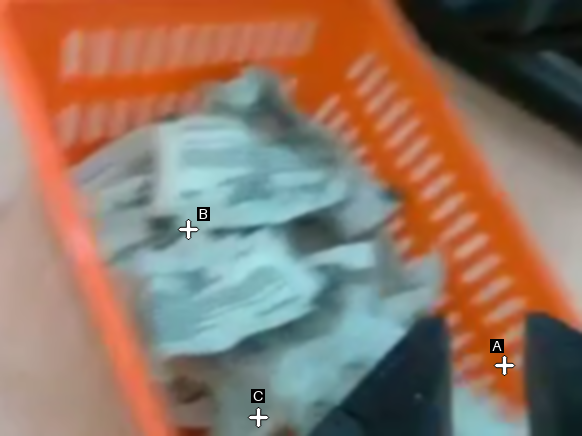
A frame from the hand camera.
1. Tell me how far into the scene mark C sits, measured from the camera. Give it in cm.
16.9cm
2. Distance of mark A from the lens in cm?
19.1cm
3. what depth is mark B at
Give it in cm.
18.4cm
